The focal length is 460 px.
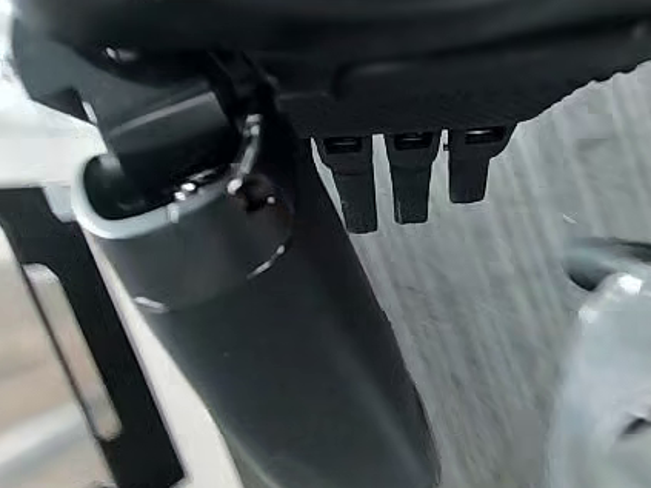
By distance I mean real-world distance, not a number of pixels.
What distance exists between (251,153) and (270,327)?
0.080 ft

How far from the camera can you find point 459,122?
0.249ft

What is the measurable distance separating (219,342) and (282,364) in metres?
0.01

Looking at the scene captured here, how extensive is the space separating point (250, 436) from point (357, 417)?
19 millimetres

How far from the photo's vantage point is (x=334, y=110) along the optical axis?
0.221 feet

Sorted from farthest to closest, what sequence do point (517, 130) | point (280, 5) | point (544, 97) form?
point (517, 130) → point (544, 97) → point (280, 5)

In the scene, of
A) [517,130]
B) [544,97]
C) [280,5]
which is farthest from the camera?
[517,130]

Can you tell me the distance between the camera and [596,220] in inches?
21.44

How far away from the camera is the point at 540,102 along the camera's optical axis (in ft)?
0.23

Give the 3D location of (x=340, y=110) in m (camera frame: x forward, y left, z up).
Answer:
(0.068, -0.002, 0.019)

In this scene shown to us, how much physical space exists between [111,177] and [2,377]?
2.334 feet

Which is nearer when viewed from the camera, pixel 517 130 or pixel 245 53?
pixel 245 53

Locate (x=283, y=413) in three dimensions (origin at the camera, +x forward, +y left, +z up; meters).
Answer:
(0.076, 0.007, -0.028)

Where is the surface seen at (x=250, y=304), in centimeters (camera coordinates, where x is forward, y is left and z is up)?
(6.5, 1.0, -0.8)

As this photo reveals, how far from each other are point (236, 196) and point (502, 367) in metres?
0.66

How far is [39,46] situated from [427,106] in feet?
0.16

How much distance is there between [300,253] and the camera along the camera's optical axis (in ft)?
0.21

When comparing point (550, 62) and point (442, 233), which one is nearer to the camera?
point (550, 62)

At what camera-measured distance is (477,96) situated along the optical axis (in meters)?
0.06

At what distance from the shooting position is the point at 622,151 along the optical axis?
1.715 feet

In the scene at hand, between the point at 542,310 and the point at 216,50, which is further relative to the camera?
the point at 542,310

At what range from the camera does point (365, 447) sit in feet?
0.28

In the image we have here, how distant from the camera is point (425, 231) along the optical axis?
2.184ft
